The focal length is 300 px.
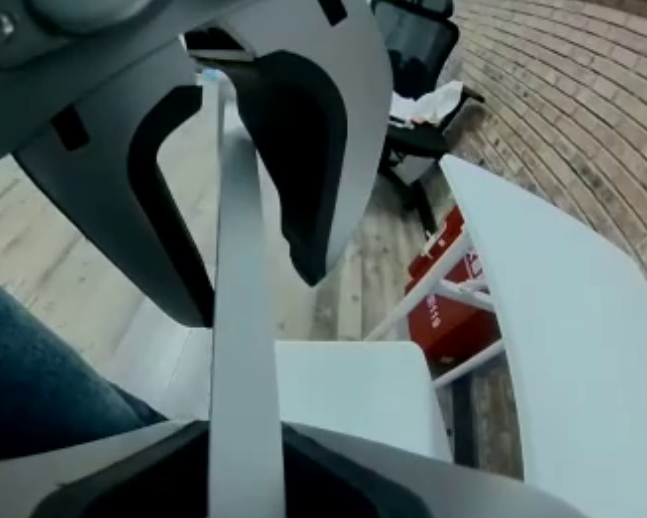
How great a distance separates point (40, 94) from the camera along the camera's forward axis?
0.06m

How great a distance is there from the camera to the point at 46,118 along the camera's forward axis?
0.06 m

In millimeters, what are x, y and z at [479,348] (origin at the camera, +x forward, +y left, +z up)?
(1036, -558, -300)

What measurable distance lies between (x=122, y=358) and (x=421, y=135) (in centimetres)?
159.2

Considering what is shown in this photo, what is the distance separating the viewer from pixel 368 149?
0.409 ft

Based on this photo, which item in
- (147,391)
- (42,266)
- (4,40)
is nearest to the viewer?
(4,40)

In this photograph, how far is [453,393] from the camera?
1076 mm

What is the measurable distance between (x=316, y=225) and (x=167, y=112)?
74mm

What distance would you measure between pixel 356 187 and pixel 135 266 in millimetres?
95

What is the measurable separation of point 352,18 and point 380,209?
1649mm

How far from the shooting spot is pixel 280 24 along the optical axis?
0.280 ft

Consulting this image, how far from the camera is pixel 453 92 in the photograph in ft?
4.68

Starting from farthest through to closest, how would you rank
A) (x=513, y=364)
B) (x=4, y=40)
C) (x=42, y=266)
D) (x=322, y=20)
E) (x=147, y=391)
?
(x=42, y=266)
(x=147, y=391)
(x=513, y=364)
(x=322, y=20)
(x=4, y=40)

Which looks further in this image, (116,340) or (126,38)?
(116,340)

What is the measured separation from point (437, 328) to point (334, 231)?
1.01 meters

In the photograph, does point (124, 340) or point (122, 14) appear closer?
point (122, 14)

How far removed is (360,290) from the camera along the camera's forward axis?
125.6cm

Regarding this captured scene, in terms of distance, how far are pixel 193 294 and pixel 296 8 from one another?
0.11m

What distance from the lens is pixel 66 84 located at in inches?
2.30

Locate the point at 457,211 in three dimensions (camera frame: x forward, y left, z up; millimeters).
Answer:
(1209, -533, 188)

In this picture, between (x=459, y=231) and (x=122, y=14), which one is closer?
(x=122, y=14)

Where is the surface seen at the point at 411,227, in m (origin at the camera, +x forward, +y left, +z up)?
(1.696, -0.485, 0.174)

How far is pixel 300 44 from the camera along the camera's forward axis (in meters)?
0.09
